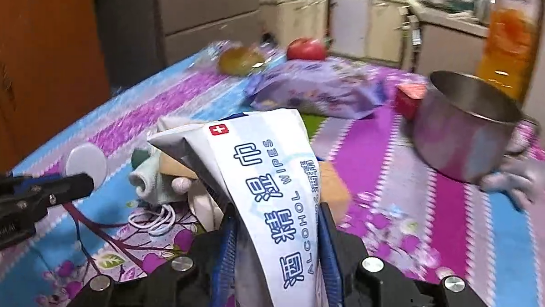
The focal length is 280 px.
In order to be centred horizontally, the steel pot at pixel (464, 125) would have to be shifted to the left.
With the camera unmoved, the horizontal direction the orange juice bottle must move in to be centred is left.
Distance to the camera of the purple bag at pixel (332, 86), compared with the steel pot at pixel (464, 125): farther.
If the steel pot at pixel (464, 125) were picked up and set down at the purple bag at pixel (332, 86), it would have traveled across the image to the left.
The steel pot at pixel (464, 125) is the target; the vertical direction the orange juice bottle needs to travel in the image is down.
